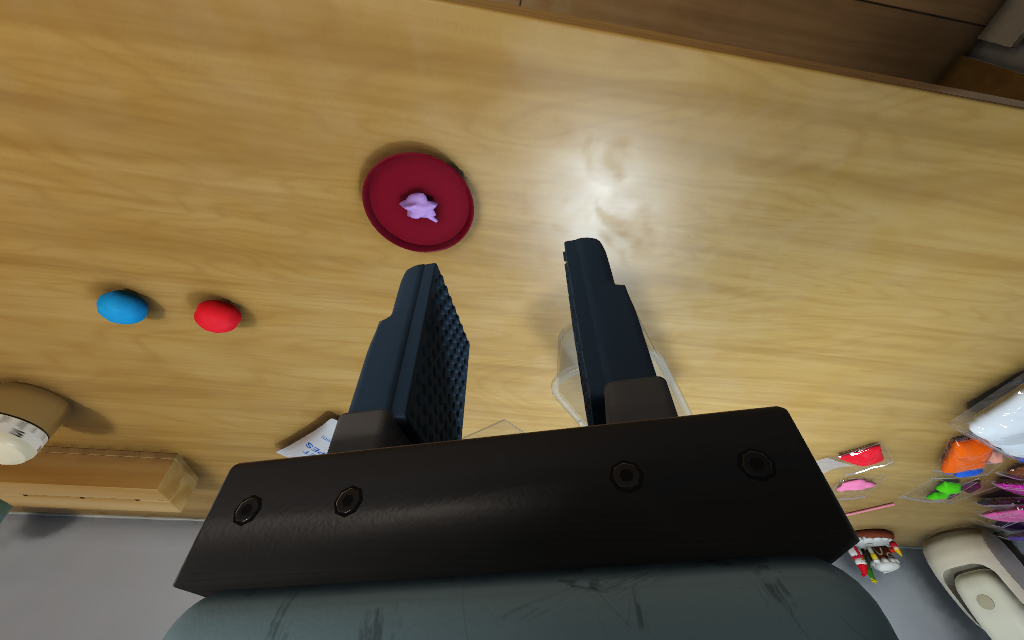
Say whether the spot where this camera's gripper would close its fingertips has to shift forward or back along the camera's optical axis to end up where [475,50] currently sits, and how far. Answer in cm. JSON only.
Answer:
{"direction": "forward", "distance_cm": 8.4}

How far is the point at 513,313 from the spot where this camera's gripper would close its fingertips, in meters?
0.217

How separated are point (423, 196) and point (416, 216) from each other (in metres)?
0.014

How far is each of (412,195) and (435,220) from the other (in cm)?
2.2

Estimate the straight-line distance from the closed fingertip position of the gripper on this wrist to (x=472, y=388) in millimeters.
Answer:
304

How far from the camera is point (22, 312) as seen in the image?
1.114 feet

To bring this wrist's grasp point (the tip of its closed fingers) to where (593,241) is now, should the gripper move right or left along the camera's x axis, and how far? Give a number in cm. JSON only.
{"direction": "right", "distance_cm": 2.2}

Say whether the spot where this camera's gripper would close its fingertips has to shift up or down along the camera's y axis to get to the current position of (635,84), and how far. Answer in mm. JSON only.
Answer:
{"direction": "up", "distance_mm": 123}

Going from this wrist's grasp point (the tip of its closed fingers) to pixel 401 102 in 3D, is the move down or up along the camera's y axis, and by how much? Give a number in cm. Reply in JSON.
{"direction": "up", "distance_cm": 11.6}

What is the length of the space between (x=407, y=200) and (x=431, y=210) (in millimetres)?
16

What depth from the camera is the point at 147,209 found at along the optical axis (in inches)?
10.87

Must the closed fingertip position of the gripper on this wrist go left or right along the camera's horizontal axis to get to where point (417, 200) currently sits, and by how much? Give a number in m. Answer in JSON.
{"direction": "left", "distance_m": 0.060}

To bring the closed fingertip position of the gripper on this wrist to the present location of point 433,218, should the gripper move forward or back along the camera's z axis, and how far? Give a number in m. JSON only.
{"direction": "forward", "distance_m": 0.144}

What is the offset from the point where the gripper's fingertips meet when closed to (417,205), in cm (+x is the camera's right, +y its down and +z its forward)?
(-6.0, -6.7, 13.3)

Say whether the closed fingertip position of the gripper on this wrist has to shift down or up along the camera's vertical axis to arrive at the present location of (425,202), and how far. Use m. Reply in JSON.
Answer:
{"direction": "up", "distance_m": 0.069}

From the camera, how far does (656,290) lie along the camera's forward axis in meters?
0.333

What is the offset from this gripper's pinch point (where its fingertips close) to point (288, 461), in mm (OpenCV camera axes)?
(-39, 32, -58)

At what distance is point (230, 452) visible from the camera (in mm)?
508

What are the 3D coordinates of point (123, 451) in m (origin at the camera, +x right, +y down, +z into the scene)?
(-0.471, 0.159, 0.499)

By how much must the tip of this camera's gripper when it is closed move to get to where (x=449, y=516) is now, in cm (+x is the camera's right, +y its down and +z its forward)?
(-0.9, 3.6, -7.1)
